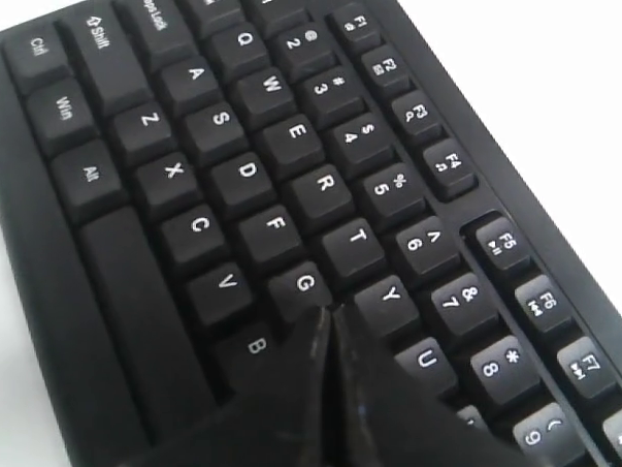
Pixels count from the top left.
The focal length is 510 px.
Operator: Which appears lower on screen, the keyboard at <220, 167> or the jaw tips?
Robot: The jaw tips are lower in the picture.
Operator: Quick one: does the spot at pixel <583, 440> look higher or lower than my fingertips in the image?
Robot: The spot at pixel <583, 440> is lower in the image.
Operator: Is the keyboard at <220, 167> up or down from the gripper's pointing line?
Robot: Move up.
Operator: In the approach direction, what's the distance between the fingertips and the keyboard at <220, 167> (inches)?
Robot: 1.8 inches.
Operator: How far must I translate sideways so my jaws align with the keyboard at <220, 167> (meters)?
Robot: Roughly 0.031 meters left for the keyboard at <220, 167>.
